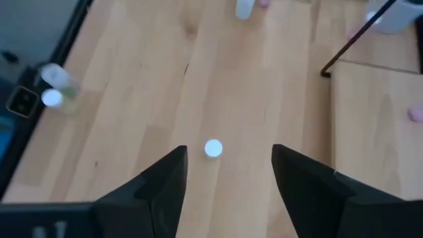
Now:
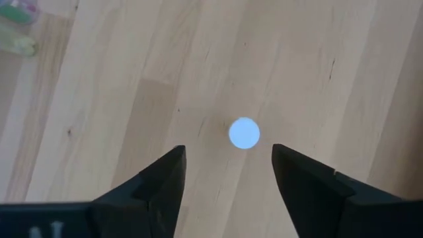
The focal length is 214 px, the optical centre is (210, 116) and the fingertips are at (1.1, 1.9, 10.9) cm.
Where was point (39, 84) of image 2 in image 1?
[78, 133]
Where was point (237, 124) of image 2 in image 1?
[209, 142]
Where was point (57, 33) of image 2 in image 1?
[93, 101]
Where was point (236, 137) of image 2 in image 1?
[209, 149]
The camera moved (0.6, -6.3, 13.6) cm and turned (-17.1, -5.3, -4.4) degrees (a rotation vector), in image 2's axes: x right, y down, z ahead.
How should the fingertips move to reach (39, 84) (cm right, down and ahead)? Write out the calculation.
Match in image 1: (78, 133)
Lens distortion: small
Without the rotation = (78, 133) rotated by (17.1, 5.3, 4.4) degrees = (102, 60)
Disparity in x = 102 - 39 = 63 px
Pixels from centre = 102 - 210 = -108 px
Depth = (focal length × move right - pixels from centre × move ahead) / disparity = (214 × 0.6 - (-108) × 13.6) / 63 = (128.4 - (-1468.8)) / 63 = 1597.2 / 63 = 25.4 cm
Right of the camera ≈ -20.5 cm
Down from the camera ≈ -3.8 cm
From the fingertips = (right, down, depth) - fingertips = (-20.5, -3.8, 25.4) - (1.1, 1.9, 10.9) = (-21.6, -5.7, 14.5) cm
Would the fingertips close on that exact spot? no
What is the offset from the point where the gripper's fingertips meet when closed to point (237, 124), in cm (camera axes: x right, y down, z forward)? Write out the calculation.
Match in image 1: (209, 142)
Lens distortion: small
Without the rotation = (209, 142) rotated by (17.1, 5.3, 4.4) degrees = (230, 78)
Disparity in y = 78 - 124 = -46 px
Pixels from centre = 78 - 116 = -38 px
Depth = (focal length × move down - pixels from centre × move ahead) / disparity = (214 × (-6.3) - (-38) × 13.6) / (-46) = (-1348.2 - (-516.8)) / (-46) = -831.4 / (-46) = 18.1 cm
Right of the camera = (x - centre x) × depth / focal length = (237 - 210) × 18.1 / 214 = 2.3 cm
Down from the camera = (y - centre y) × depth / focal length = (124 - 116) × 18.1 / 214 = 0.7 cm
From the fingertips = (right, down, depth) - fingertips = (2.3, 0.7, 18.1) - (1.1, 1.9, 10.9) = (1.2, -1.2, 7.2) cm
Would the fingertips close on that exact spot? no
